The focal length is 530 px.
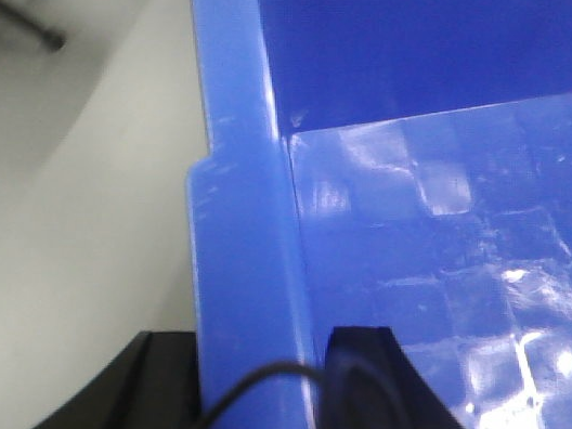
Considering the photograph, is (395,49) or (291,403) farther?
(395,49)

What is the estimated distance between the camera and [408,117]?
1.010 ft

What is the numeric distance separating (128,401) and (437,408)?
0.049m

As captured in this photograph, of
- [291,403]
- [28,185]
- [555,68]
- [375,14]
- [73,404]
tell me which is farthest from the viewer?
[28,185]

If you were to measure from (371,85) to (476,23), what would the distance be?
55 mm

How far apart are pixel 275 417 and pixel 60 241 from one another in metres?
1.317

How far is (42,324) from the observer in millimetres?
1222

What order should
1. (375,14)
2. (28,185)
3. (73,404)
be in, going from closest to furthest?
(73,404) → (375,14) → (28,185)

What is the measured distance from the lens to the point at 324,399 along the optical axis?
99mm

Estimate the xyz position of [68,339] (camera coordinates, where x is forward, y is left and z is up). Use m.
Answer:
(1.200, 0.493, -0.284)

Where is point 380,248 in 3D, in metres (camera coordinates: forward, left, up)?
(0.283, -0.049, -0.018)

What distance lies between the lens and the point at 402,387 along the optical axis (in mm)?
91

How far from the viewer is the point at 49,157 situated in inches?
55.04

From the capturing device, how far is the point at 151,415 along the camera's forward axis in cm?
8.5

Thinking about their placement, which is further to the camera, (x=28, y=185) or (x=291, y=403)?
(x=28, y=185)

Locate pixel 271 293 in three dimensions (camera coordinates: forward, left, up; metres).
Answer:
(0.116, 0.003, -0.017)

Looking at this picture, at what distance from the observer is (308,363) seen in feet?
0.367

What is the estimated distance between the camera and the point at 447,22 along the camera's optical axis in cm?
24.2

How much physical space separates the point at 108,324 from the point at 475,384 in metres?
1.083

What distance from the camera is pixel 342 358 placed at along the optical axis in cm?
10.1

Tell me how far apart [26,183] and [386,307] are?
1.326 metres

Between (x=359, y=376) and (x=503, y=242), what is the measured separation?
21.4cm
